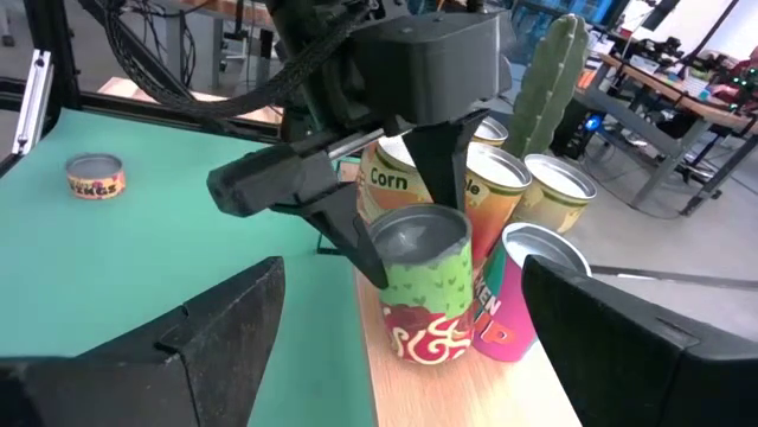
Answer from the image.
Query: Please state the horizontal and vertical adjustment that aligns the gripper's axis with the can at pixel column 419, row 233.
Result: 0.02 m right / 0.04 m down
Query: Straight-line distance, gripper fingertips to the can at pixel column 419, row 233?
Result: 0.14 m
